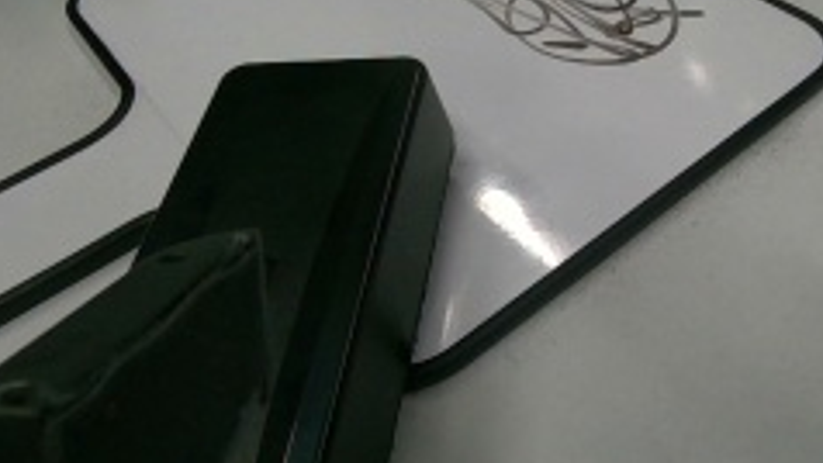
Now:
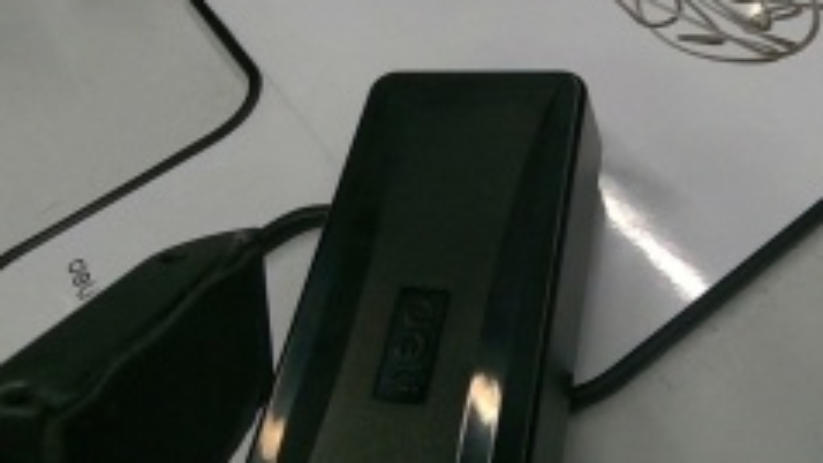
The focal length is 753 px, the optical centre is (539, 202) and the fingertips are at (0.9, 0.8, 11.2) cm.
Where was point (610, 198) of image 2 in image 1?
[466, 186]
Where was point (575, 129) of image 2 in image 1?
[412, 107]
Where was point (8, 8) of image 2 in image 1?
out of view
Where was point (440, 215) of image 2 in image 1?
[274, 189]
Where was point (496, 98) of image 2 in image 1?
[338, 83]
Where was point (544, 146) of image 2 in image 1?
[380, 123]
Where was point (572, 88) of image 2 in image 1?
[412, 72]
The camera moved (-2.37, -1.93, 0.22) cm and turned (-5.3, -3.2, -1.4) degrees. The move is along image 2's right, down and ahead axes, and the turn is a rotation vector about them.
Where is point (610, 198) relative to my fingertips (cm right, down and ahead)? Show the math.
In image 1: (466, 186)
Lens distortion: small
Corrected for the turn = (466, 186) rotated by (5.3, 3.2, 1.4) degrees = (509, 115)
Parallax in x = 509 - 610 = -101 px
Pixels from centre = 509 - 539 = -30 px
Depth = (focal length · move right - pixels from centre · move ahead) / parallax = (753 · (-2.37) - (-30) · 0.22) / (-101) = (-1784.61 - (-6.6)) / (-101) = -1778.01 / (-101) = 17.6 cm
Right of the camera = (x - centre x) · depth / focal length = (610 - 539) · 17.6 / 753 = 1.7 cm
Down from the camera = (y - centre y) · depth / focal length = (198 - 202) · 17.6 / 753 = -0.1 cm
From the fingertips = (right, down, depth) - fingertips = (1.7, -0.1, 17.6) - (0.9, 0.8, 11.2) = (0.8, -0.9, 6.4) cm
Between the fingers? no
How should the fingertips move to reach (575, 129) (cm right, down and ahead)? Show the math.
In image 1: (412, 107)
Lens distortion: small
Corrected for the turn = (412, 107) rotated by (5.3, 3.2, 1.4) degrees = (456, 34)
Parallax in x = 456 - 575 = -119 px
Pixels from centre = 456 - 539 = -83 px
Depth = (focal length · move right - pixels from centre · move ahead) / parallax = (753 · (-2.37) - (-83) · 0.22) / (-119) = (-1784.61 - (-18.26)) / (-119) = -1766.35 / (-119) = 14.8 cm
Right of the camera = (x - centre x) · depth / focal length = (575 - 539) · 14.8 / 753 = 0.7 cm
Down from the camera = (y - centre y) · depth / focal length = (129 - 202) · 14.8 / 753 = -1.4 cm
From the fingertips = (right, down, depth) - fingertips = (0.7, -1.4, 14.8) - (0.9, 0.8, 11.2) = (-0.2, -2.2, 3.6) cm
Between the fingers? no
